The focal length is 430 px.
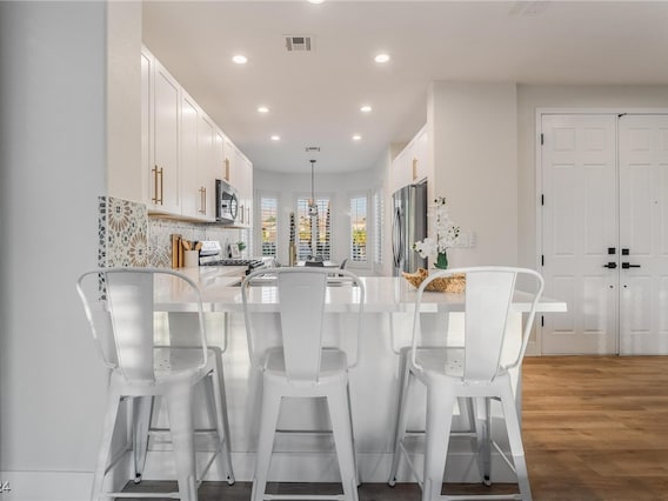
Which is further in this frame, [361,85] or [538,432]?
[361,85]

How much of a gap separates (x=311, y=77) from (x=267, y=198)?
5.14 meters

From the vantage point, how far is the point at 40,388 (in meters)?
1.89

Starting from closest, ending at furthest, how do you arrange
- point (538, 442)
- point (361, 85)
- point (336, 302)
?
point (336, 302) < point (538, 442) < point (361, 85)

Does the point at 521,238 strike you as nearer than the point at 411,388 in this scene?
No

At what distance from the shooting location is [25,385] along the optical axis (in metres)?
1.88

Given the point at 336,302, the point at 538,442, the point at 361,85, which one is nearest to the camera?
the point at 336,302

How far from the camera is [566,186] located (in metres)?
4.30

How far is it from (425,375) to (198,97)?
146 inches

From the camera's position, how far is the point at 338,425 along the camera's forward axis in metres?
1.58

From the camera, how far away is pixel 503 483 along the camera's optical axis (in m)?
2.05

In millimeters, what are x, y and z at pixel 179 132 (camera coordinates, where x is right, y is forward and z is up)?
(-1157, 3202, 884)

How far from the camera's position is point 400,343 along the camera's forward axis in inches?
81.0

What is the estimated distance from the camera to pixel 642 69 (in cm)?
392

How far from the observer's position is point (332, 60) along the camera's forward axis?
138 inches

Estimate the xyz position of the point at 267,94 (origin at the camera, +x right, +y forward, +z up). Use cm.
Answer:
(-66, 429, 155)

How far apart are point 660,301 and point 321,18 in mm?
4111

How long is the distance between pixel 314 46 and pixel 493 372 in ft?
8.79

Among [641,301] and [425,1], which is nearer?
[425,1]

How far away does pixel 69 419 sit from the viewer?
6.22ft

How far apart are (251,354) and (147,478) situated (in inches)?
38.8

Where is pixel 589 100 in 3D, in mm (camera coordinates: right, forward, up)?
(2488, 4307, 1462)

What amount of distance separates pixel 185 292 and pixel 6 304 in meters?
0.76
